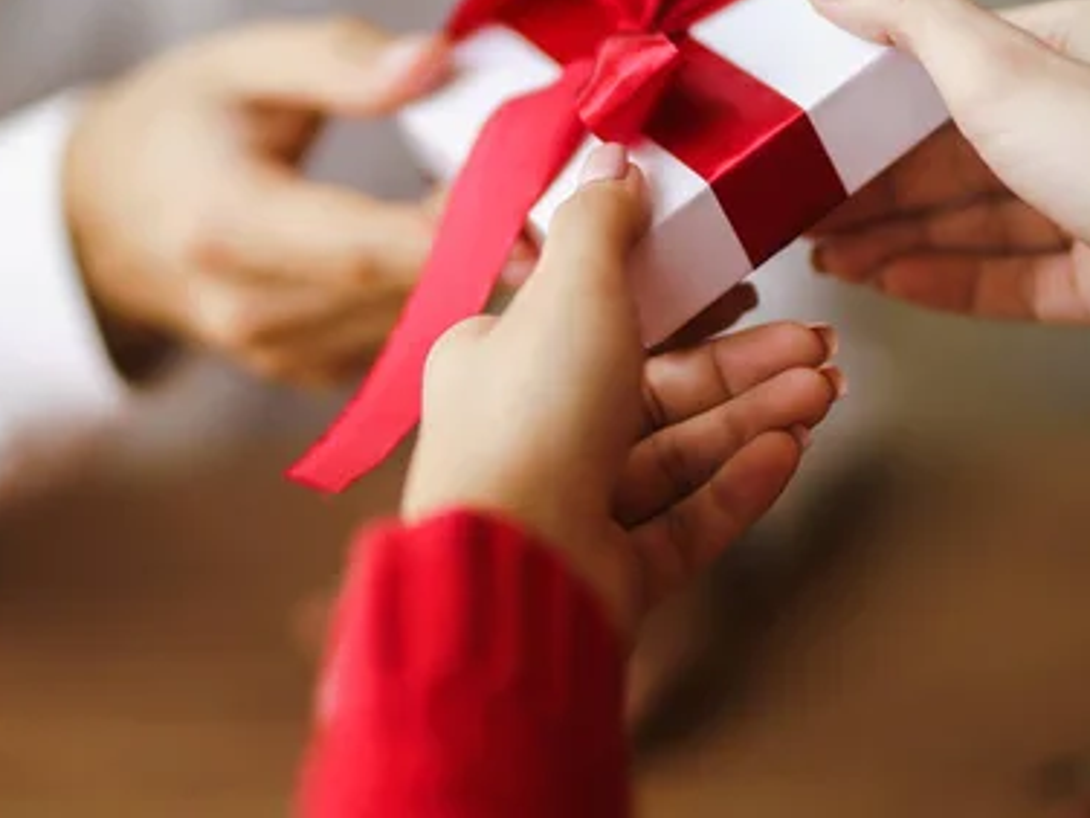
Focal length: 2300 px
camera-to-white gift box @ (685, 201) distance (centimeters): 42.3
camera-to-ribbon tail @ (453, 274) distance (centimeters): 44.7
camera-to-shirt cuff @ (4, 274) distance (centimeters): 56.6
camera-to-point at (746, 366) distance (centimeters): 43.1
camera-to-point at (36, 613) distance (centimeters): 65.1
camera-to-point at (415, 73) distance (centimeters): 49.8
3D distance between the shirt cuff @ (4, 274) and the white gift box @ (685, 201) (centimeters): 21.1
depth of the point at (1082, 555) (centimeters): 64.7
